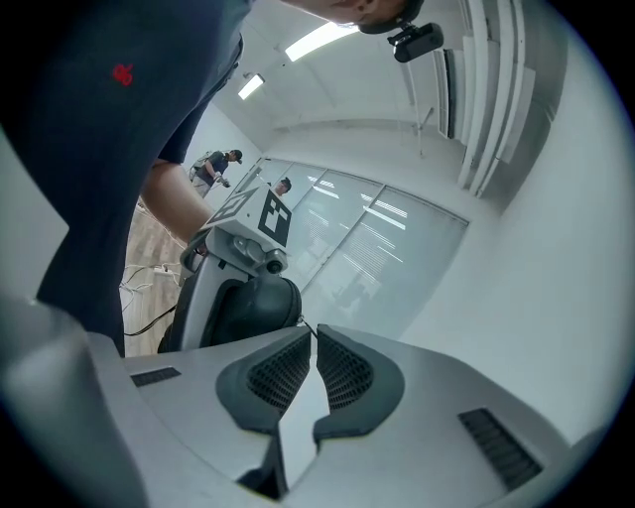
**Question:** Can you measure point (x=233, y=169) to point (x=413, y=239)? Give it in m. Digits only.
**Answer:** 4.618

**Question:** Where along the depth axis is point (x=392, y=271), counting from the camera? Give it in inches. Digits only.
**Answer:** 55.2

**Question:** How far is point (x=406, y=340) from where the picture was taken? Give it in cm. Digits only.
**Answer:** 109.3

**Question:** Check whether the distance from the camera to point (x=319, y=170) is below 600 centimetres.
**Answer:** yes

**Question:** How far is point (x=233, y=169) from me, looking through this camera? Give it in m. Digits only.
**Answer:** 3.676

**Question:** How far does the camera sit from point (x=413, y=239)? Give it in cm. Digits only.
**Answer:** 140.1

